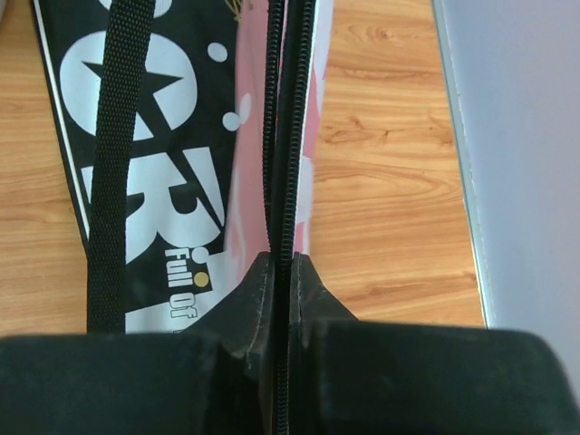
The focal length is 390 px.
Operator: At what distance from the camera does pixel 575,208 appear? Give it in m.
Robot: 0.433 m
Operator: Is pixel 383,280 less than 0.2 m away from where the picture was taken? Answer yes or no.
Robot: no
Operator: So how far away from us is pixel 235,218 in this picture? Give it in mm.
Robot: 319 mm
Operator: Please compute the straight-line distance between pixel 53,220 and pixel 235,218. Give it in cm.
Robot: 14.1 cm
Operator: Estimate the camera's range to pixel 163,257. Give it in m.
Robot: 0.302 m
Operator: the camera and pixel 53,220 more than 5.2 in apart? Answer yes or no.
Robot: yes
